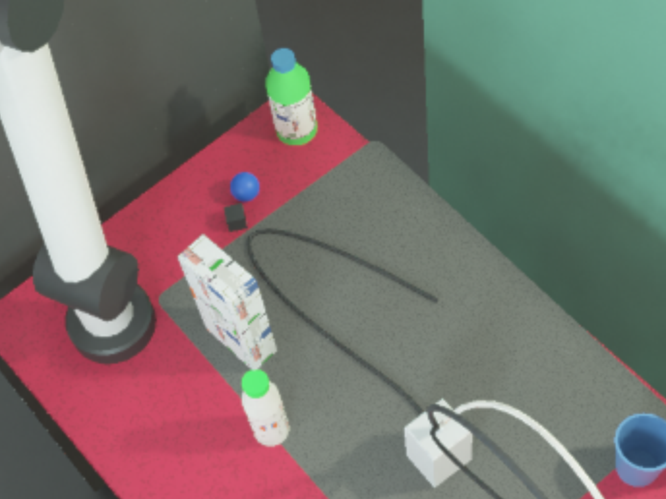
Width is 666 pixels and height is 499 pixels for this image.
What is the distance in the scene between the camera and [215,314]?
143.5 cm

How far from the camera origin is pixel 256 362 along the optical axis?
148.3 cm

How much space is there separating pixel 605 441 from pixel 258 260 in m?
0.50

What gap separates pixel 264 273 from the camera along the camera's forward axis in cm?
156.1

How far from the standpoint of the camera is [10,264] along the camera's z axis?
1.70m

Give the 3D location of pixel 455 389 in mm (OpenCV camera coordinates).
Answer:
(150, 172, 1458)

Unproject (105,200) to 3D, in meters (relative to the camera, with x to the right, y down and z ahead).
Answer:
(-0.333, -0.072, 1.755)

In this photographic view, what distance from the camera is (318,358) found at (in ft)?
4.91

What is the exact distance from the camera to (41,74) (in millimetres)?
1155

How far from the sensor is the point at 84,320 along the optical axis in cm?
147.4

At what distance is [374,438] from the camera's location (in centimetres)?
143.4

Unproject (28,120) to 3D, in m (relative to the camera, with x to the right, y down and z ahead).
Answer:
(-0.300, -0.126, 1.185)

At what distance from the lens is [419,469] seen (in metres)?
1.40
